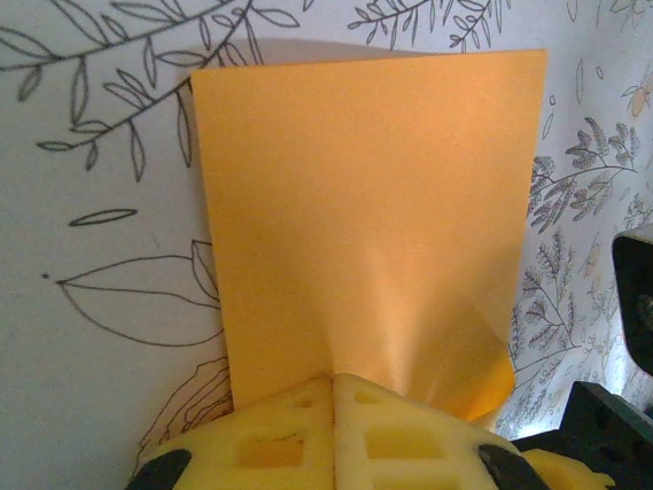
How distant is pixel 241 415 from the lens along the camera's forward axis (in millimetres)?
74

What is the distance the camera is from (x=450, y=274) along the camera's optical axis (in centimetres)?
11.2

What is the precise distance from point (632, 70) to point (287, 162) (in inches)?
5.86

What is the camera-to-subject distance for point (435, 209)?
0.327ft

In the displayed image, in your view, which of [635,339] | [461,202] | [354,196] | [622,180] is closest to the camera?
[354,196]

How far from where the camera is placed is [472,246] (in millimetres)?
115

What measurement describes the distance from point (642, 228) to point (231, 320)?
0.110 m

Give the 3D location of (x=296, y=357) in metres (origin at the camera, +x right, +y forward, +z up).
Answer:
(-0.006, 0.085, -0.021)

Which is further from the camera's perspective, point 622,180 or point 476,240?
point 622,180

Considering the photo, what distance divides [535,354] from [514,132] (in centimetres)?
9.5

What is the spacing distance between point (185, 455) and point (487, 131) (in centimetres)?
9.0

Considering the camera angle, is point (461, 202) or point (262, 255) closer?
point (262, 255)

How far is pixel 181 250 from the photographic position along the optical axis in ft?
0.211

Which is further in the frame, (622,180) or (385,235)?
(622,180)

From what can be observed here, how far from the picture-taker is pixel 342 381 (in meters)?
0.086

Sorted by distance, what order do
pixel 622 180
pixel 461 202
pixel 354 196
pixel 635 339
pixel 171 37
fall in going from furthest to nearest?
pixel 622 180 > pixel 635 339 > pixel 461 202 > pixel 354 196 > pixel 171 37

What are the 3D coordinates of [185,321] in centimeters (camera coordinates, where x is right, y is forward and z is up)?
(-2.1, 6.8, -1.2)

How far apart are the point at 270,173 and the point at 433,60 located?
41 millimetres

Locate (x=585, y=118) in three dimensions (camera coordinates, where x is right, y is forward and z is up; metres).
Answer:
(0.082, 0.140, 0.040)

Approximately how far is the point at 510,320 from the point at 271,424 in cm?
9.9

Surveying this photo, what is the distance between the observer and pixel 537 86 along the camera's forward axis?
11.3 centimetres

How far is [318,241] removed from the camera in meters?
0.080

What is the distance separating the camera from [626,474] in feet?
0.388
